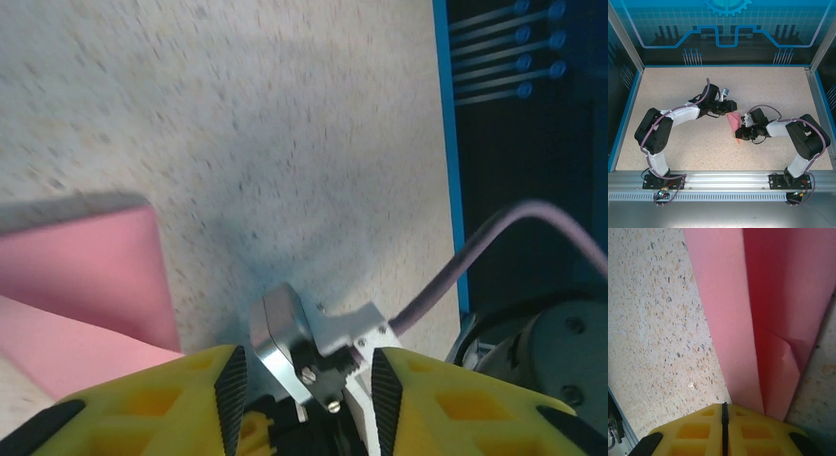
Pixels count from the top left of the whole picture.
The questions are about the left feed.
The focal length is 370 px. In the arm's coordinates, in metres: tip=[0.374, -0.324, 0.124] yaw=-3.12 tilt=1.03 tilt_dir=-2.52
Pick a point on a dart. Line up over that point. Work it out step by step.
Dart: at (85, 275)
Where the gripper would land: (103, 310)
Error right in the image ≈ -0.008 m
Error up in the image ≈ 0.015 m
Image right, in the arm's axes = (cos(yaw), sin(yaw)) = (cos(-3.12), sin(-3.12)) = (-1.000, -0.022)
Image up, in the arm's axes = (-sin(yaw), cos(yaw)) = (0.022, -1.000)
Move = error right · image right + error up · image up = -0.008 · (-1.000, -0.022) + 0.015 · (0.022, -1.000) = (0.008, -0.015) m
Goal = tip + move = (0.374, -0.324) + (0.008, -0.015) = (0.382, -0.339) m
Distance to move = √(0.008² + (-0.015)²) = 0.017 m
Lined up before the move (within 0.02 m)? 0.017 < 0.02, so yes
